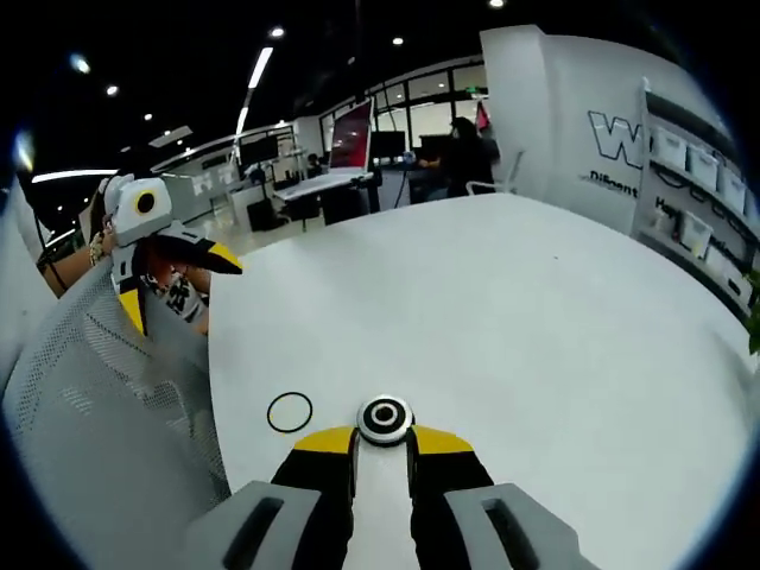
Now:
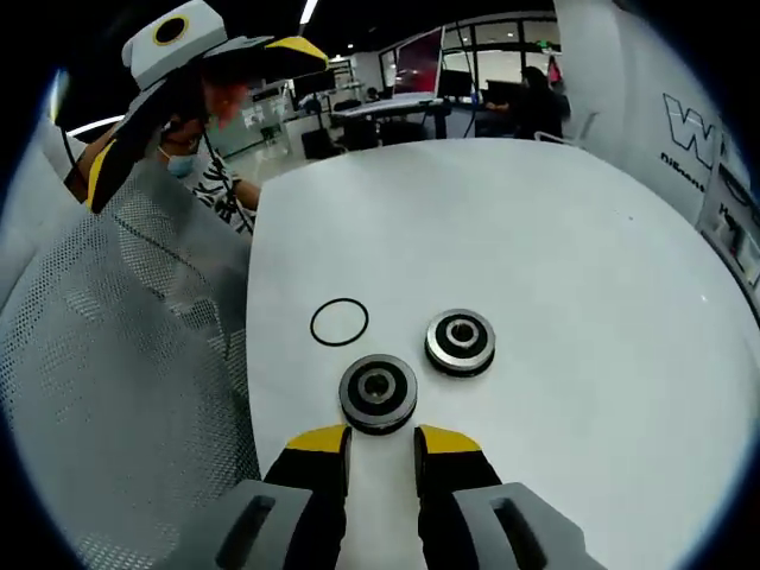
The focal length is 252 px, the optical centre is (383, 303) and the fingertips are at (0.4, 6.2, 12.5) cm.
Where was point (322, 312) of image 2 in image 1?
[275, 405]
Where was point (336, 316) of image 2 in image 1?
[287, 408]
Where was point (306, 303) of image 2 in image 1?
[262, 395]
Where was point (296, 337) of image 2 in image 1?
[256, 426]
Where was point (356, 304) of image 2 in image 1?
[302, 396]
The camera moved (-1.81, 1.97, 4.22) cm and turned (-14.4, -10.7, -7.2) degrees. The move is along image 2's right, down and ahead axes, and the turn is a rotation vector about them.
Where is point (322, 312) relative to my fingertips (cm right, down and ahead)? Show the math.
Same point in image 1: (275, 405)
Lens distortion: too large to triangulate
Estimated depth ≈ 19.1 cm
Right of the camera = (x − centre x) × depth ÷ focal length = (322 − 383) × 19.1 ÷ 252 = -4.6 cm
Down from the camera = (y − centre y) × depth ÷ focal length = (312 − 303) × 19.1 ÷ 252 = 0.7 cm
Offset = (right, down, depth) − fingertips = (-4.6, 0.7, 19.1) − (0.4, 6.2, 12.5) = (-5.0, -5.5, 6.6) cm
Is that point where the fingertips would close? no
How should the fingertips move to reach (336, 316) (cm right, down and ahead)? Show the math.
Same point in image 1: (287, 408)
Lens distortion: too large to triangulate
Estimated depth ≈ 18.7 cm
Right of the camera = (x − centre x) × depth ÷ focal length = (336 − 383) × 18.7 ÷ 252 = -3.5 cm
Down from the camera = (y − centre y) × depth ÷ focal length = (316 − 303) × 18.7 ÷ 252 = 1.0 cm
Offset = (right, down, depth) − fingertips = (-3.5, 1.0, 18.7) − (0.4, 6.2, 12.5) = (-3.9, -5.2, 6.2) cm
Is that point where the fingertips would close? no
